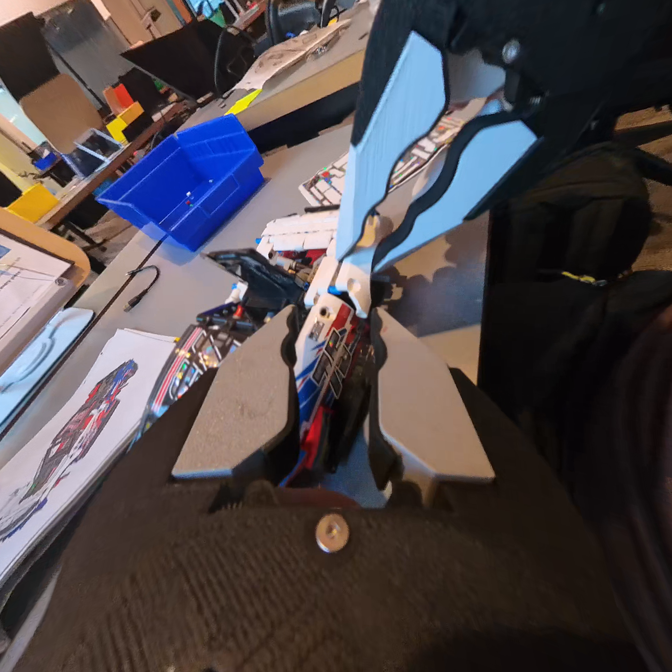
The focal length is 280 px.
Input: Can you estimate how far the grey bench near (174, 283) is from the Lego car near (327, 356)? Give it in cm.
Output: approximately 36.9 cm
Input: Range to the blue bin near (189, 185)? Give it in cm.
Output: approximately 65.3 cm
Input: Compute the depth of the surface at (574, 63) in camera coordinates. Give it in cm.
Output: approximately 10.0 cm
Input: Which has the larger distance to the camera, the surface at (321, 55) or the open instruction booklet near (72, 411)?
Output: the surface at (321, 55)
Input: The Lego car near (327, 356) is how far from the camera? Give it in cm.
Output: approximately 16.9 cm
